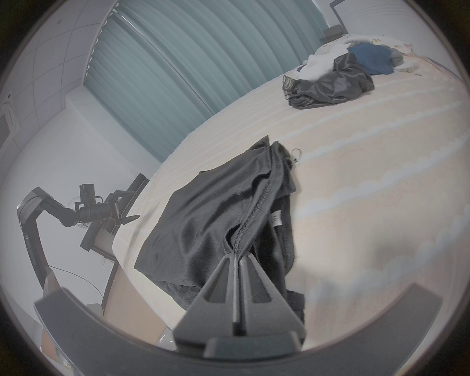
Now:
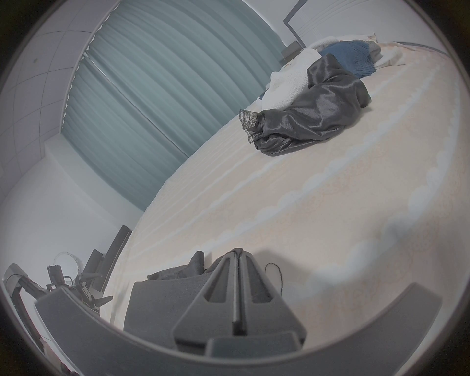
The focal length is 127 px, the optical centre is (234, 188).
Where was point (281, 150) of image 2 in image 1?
[307, 106]
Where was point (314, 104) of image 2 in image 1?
[332, 82]
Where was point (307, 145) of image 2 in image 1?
[323, 105]
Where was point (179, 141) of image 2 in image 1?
[207, 98]
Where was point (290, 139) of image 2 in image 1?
[313, 100]
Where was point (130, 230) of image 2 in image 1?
[146, 178]
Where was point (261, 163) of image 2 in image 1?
[289, 113]
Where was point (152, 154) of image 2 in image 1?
[179, 108]
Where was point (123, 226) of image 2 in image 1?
[140, 174]
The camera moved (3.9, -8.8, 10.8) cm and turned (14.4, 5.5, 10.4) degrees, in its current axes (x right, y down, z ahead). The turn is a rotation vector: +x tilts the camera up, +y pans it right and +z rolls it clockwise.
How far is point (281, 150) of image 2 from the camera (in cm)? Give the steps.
Same point in image 1: (307, 106)
Lens distortion: too large to triangulate
Estimated depth ≈ 17.7 cm
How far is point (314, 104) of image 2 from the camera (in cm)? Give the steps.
Same point in image 1: (332, 82)
Lens distortion: too large to triangulate
Estimated depth ≈ 12.8 cm
